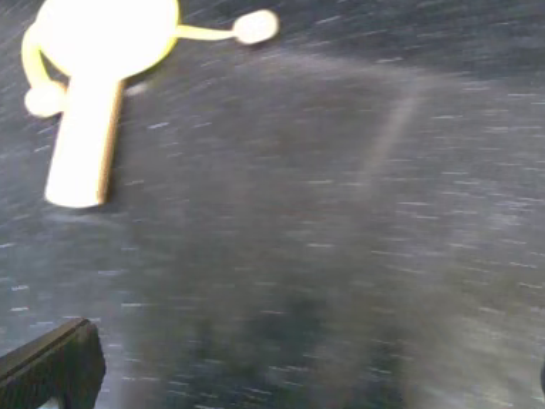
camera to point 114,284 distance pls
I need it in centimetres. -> Approx. 17.3 cm
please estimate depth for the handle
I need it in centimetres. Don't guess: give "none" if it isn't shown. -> Approx. 16.9 cm
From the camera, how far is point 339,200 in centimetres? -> Approx. 17.9 cm
